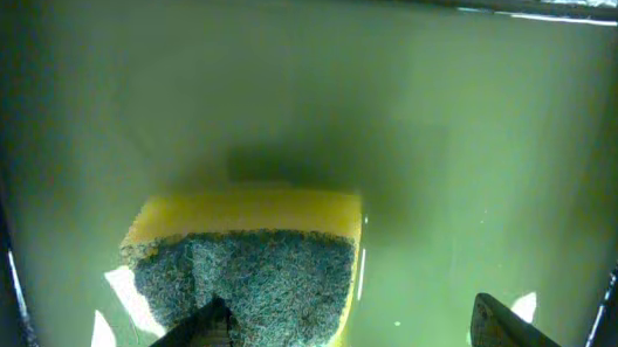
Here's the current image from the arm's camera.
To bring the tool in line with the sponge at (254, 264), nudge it left.
